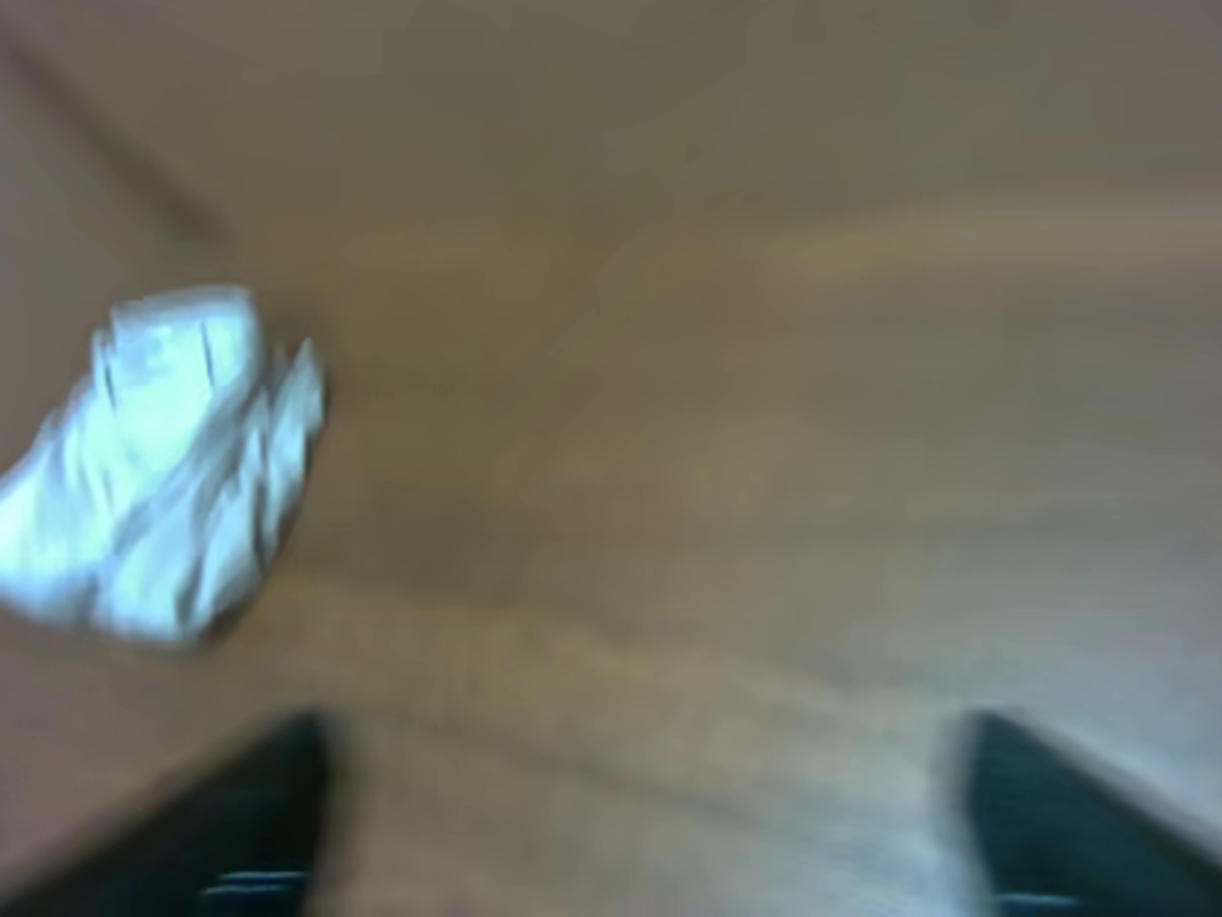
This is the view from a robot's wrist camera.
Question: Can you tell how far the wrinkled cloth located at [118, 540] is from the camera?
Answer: Approx. 25.5 in

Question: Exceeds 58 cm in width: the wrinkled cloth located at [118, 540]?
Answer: No

